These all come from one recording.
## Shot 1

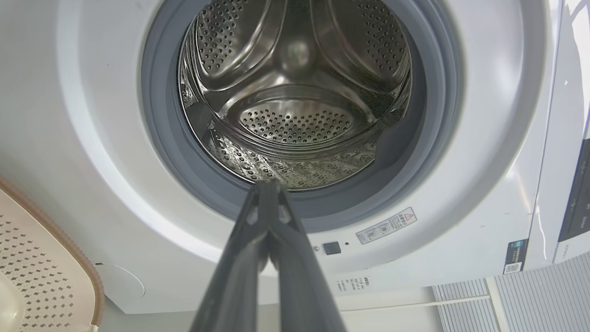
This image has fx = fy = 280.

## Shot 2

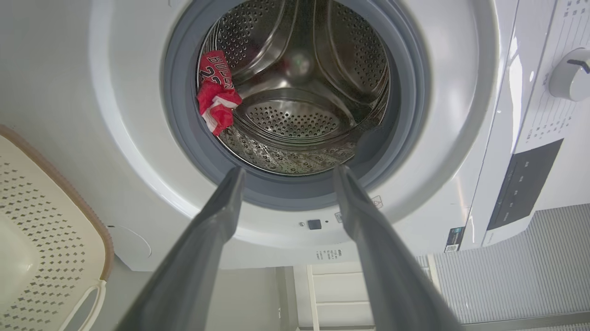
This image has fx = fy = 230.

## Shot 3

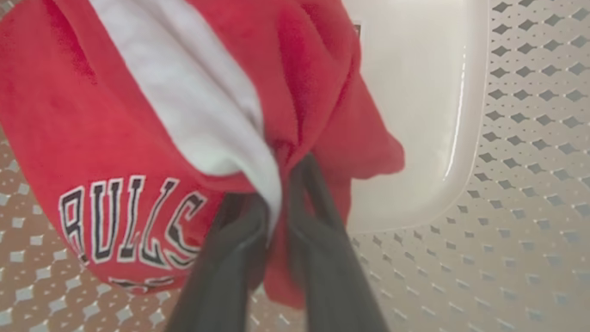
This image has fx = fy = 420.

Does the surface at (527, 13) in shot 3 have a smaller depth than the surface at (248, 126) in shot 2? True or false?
true
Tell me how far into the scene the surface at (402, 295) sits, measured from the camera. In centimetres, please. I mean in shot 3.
20.4 centimeters
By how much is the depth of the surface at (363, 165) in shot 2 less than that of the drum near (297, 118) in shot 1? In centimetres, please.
37.2 centimeters
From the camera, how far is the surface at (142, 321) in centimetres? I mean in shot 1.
60.6 centimeters
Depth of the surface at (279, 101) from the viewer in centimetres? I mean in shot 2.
70.8 centimeters
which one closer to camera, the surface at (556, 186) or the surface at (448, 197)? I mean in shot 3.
the surface at (556, 186)
